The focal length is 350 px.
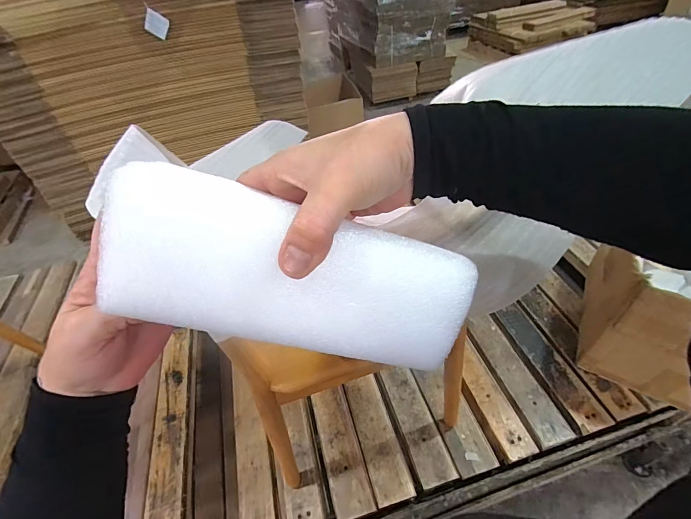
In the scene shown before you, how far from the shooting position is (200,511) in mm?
1119

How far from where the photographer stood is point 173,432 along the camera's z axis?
91.9 cm

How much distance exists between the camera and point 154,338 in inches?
10.32

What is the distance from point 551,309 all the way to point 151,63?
7.390ft

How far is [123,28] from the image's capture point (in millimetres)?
1786

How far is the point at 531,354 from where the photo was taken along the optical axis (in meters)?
1.010

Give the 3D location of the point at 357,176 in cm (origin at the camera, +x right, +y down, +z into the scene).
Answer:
(0.6, -4.3, 18.3)

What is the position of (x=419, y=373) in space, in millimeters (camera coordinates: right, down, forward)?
(206, 318, 985)

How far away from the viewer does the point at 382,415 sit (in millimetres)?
916

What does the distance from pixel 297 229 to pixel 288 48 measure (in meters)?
2.291

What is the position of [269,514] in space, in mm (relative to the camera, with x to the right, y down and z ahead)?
(-168, 567, 783)

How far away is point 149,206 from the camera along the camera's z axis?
165 millimetres

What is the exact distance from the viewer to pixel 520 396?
3.037 ft

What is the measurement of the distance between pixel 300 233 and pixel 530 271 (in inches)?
8.76

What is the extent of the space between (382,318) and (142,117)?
7.739 feet

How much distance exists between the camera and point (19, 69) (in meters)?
1.714

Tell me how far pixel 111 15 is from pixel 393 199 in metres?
2.244

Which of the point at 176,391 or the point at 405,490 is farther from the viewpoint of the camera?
the point at 176,391

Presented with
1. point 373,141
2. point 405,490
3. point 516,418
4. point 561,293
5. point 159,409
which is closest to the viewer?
point 373,141

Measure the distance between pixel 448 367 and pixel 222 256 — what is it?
656 millimetres

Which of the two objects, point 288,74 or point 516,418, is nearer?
point 516,418

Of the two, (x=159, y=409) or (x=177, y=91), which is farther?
(x=177, y=91)

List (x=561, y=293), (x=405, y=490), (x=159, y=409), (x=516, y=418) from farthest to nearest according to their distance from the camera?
(x=561, y=293), (x=159, y=409), (x=516, y=418), (x=405, y=490)
